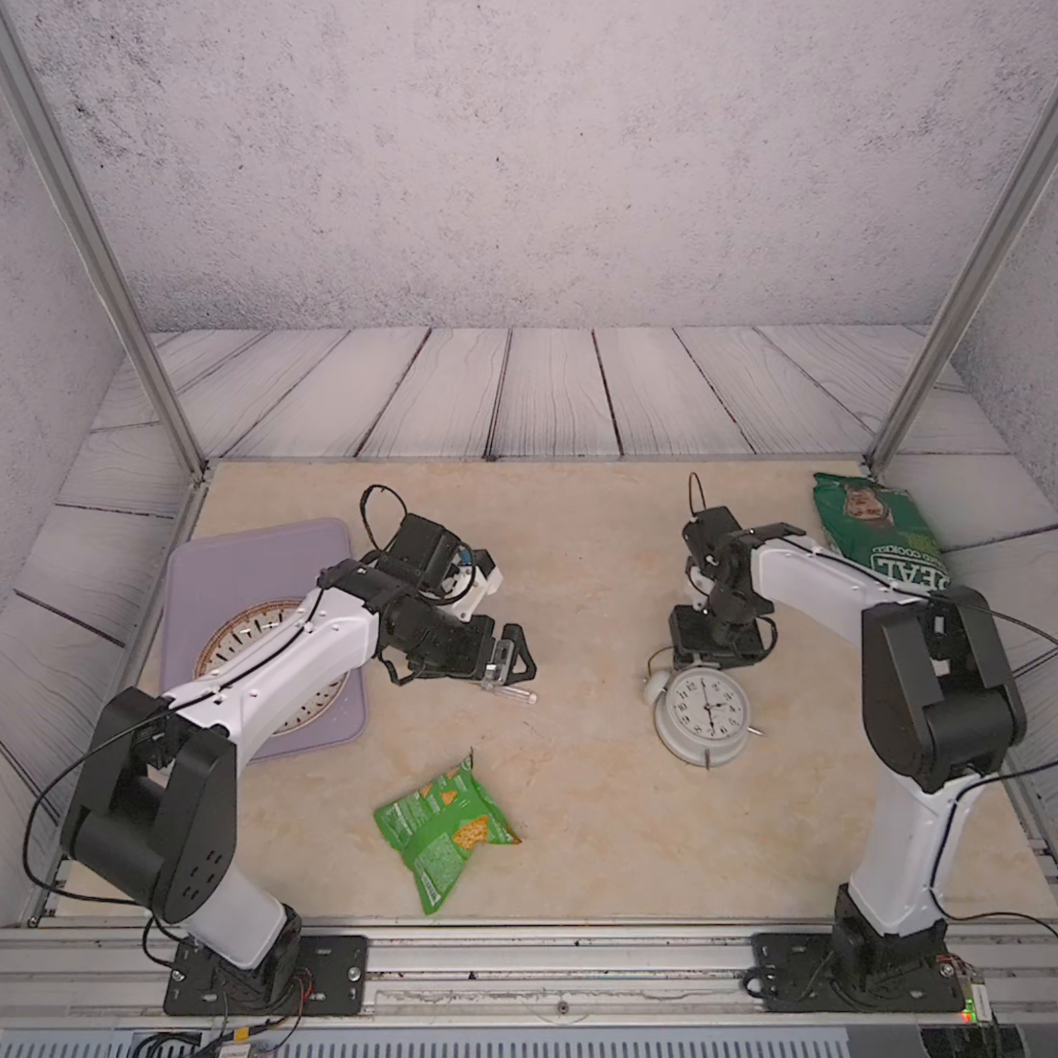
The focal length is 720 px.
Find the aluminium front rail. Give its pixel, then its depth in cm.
(1017, 976), 75.4 cm
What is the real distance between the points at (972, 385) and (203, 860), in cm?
111.5
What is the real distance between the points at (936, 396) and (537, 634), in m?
0.721
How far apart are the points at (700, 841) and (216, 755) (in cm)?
61.4
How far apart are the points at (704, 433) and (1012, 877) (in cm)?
72.5
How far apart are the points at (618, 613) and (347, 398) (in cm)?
55.2
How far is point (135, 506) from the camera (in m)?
1.077
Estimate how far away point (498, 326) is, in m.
1.076
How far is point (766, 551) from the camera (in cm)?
70.6
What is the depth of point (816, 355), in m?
1.118
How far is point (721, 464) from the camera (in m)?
1.238
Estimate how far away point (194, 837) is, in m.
0.439
